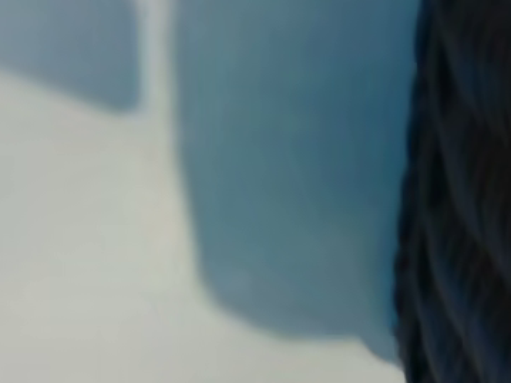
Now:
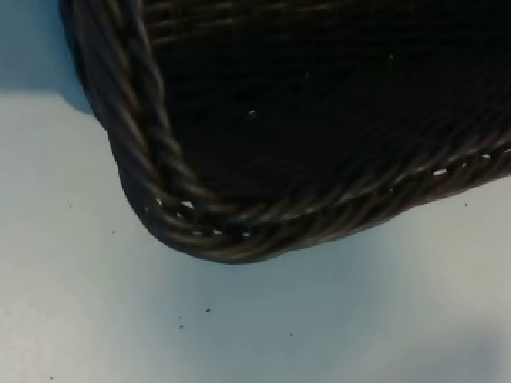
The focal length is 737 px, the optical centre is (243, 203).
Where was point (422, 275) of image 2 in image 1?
out of view
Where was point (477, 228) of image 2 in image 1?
out of view
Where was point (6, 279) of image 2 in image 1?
out of view
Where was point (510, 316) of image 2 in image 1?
out of view
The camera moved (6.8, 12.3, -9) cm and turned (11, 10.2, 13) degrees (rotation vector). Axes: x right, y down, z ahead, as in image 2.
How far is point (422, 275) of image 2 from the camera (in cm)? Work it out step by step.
In image 1: out of view, so can't triangulate
Depth by eye ≈ 29.0 cm
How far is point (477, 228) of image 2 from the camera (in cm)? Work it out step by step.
In image 1: out of view, so can't triangulate
Depth by eye ≈ 29.8 cm
